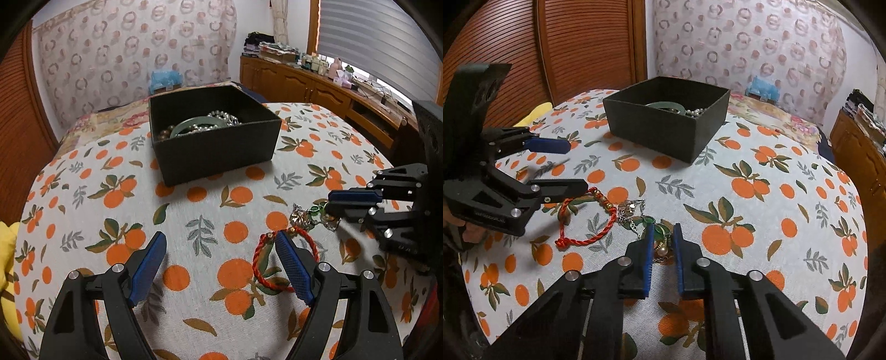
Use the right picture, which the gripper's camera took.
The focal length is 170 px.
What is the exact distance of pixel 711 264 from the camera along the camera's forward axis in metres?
0.07

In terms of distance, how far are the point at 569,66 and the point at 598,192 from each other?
960 mm

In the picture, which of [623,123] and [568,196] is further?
[623,123]

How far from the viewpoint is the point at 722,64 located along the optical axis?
1486mm

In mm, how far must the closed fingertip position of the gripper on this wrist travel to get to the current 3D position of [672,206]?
29

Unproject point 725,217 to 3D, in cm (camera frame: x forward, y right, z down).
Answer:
(14.1, 5.4, 2.7)

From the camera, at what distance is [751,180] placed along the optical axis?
168 mm

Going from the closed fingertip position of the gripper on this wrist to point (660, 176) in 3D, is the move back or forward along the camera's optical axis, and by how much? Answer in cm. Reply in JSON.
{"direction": "forward", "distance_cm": 4.5}

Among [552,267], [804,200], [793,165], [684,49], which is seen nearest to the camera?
[552,267]

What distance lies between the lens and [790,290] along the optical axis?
90 millimetres

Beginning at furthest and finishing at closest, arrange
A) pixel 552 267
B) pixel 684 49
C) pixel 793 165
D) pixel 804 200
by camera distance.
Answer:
pixel 684 49
pixel 793 165
pixel 804 200
pixel 552 267

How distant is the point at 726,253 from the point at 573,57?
1.09 meters

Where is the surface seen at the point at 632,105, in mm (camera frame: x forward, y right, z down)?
(167, -34, -88)

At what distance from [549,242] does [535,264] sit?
0.03 meters

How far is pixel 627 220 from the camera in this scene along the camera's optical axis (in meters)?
0.14

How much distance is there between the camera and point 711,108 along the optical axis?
0.16 metres

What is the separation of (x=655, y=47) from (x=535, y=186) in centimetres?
238.9

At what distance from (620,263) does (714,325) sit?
0.05 m

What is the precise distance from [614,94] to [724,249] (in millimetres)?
219

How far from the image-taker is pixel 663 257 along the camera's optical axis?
0.12 metres

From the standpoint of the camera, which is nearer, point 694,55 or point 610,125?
point 610,125

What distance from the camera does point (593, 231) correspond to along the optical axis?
0.13m

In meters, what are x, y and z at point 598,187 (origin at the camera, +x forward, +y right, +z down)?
(0.167, -0.067, 0.000)

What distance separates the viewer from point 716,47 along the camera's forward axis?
1363 millimetres

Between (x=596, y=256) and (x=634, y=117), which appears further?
(x=634, y=117)

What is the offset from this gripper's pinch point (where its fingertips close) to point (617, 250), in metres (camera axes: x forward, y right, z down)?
(-0.005, -0.037, 0.013)

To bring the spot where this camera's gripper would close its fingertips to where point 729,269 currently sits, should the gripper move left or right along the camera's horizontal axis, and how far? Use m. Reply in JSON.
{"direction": "right", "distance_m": 0.048}
